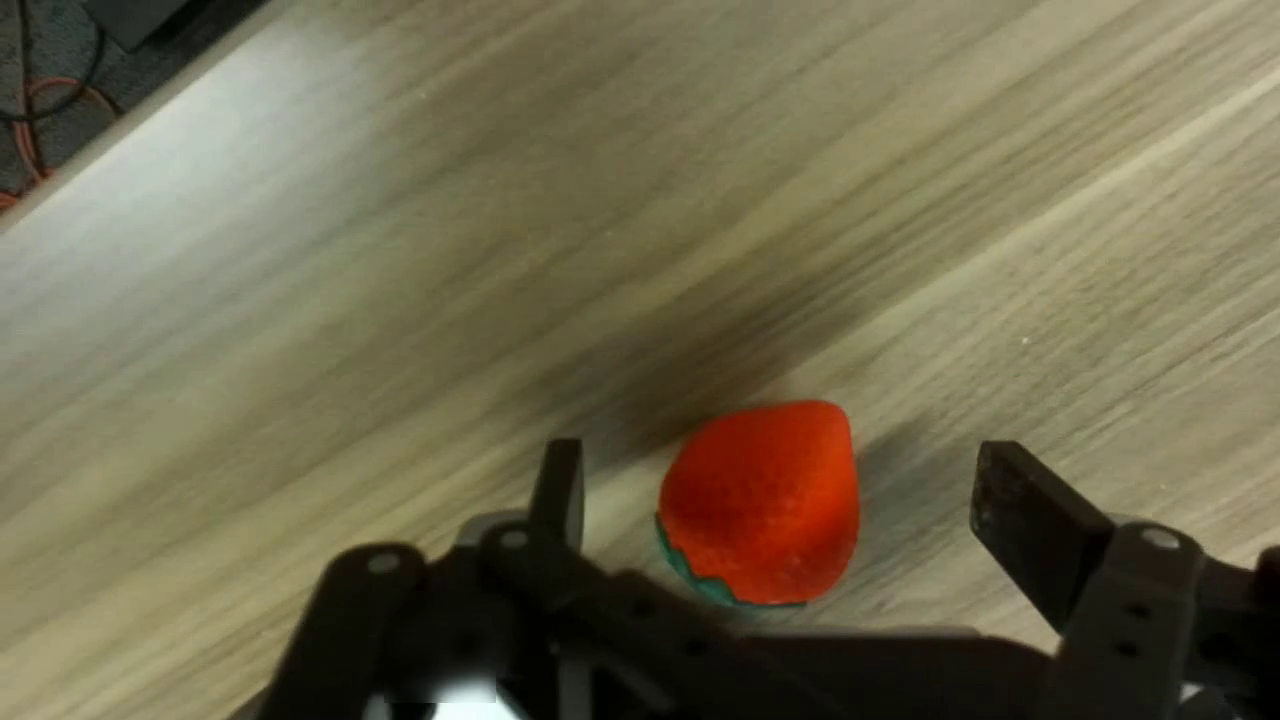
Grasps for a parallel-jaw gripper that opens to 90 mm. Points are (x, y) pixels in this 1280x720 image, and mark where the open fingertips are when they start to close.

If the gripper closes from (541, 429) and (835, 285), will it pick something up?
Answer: No

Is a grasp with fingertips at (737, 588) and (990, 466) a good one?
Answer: No

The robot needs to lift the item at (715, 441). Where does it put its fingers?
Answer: [[610, 533], [879, 396]]

